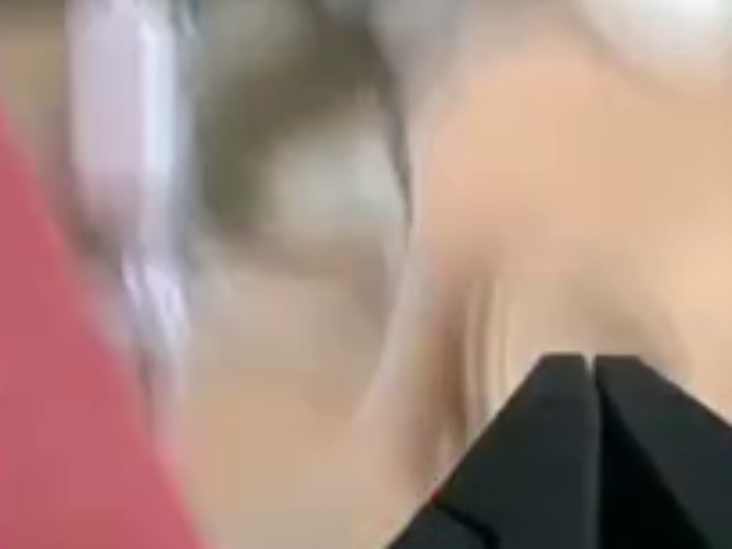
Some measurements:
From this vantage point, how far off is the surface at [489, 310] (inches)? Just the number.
17.7
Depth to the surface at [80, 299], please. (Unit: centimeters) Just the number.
30.1
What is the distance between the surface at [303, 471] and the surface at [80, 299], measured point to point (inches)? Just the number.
4.2
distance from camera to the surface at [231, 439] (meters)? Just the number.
0.362
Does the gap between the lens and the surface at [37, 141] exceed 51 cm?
no
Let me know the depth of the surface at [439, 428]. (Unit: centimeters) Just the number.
41.7
